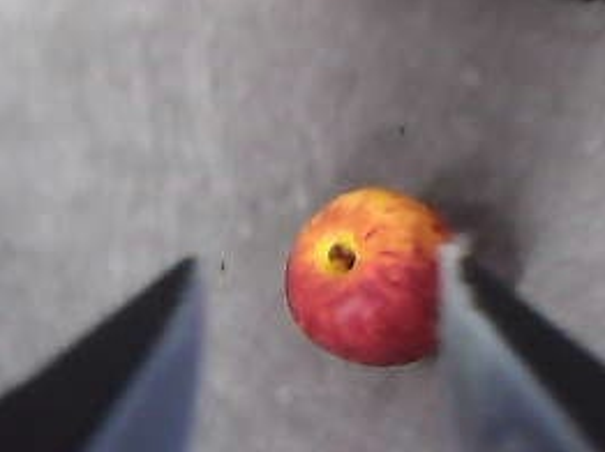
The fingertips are 30 centimetres off the tabletop.
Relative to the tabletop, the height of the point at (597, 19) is 0 centimetres.
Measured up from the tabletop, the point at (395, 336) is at 4 centimetres.
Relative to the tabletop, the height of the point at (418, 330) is 4 centimetres.
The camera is 41 centimetres above the tabletop.
